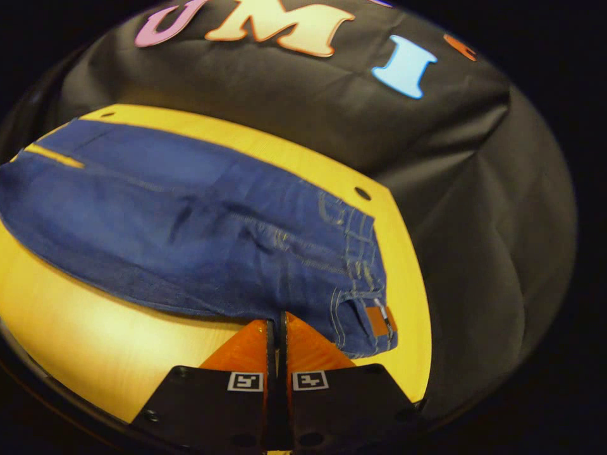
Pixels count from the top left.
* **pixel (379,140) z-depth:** 56.0 cm
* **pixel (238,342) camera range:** 9.6 cm
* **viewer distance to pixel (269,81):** 42.8 cm
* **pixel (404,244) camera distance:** 45.7 cm
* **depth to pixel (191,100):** 44.6 cm
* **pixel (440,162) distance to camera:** 59.4 cm
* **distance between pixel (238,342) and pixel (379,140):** 66.4 cm
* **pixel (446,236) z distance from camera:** 66.3 cm
